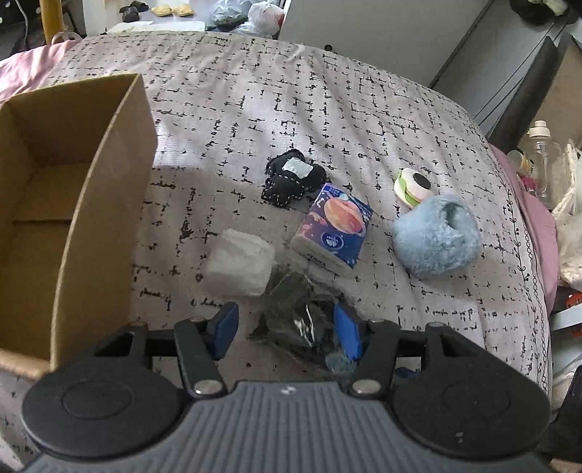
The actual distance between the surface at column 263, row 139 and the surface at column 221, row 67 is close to 0.16 m.
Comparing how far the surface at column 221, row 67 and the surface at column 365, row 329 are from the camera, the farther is the surface at column 221, row 67.
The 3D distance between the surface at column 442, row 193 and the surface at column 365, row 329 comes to 0.30 m.
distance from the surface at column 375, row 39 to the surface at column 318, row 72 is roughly 1.12 m
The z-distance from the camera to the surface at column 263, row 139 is 0.27 m.
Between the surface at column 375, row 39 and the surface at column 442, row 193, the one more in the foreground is the surface at column 442, row 193.
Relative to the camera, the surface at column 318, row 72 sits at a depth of 0.36 m.
